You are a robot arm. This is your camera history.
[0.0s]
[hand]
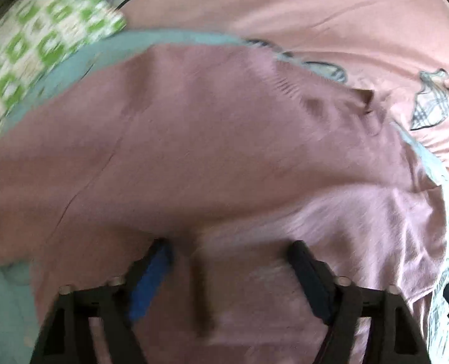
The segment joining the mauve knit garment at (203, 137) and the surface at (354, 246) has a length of 6 in.
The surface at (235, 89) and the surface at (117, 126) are 4 in apart.
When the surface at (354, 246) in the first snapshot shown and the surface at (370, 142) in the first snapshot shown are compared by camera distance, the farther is the surface at (370, 142) in the first snapshot shown.
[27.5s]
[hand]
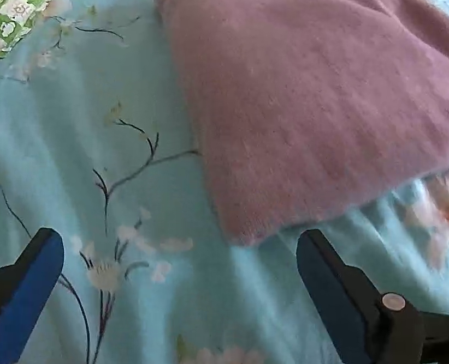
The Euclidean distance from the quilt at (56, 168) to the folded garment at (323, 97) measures 7 in.
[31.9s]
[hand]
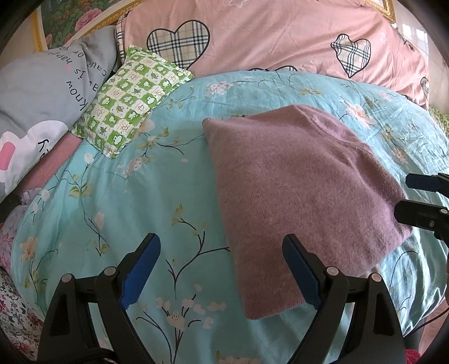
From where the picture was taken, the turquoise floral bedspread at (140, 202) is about 10 in away.
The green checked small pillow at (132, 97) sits 15 in from the camera.
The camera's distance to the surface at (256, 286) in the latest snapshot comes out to 5 in.
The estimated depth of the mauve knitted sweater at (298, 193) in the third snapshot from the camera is 6 in.
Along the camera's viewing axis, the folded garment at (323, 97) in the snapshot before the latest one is 7 in out.
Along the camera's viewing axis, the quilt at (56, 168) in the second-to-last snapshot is 9 in out.
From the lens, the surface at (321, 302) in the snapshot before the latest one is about 4 in away.
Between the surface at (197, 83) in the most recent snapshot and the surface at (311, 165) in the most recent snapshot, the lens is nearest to the surface at (311, 165) in the most recent snapshot.
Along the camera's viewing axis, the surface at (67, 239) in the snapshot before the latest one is 7 in out.
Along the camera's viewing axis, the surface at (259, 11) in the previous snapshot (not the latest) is 9 in out.
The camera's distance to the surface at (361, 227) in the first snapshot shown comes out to 5 in.
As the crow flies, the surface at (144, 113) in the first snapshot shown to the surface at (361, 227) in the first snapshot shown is 8 in.
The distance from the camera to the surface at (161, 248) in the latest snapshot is 7 in.
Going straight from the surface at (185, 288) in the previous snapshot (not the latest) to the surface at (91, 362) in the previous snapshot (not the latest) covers 3 in.
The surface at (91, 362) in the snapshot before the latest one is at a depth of 6 in.
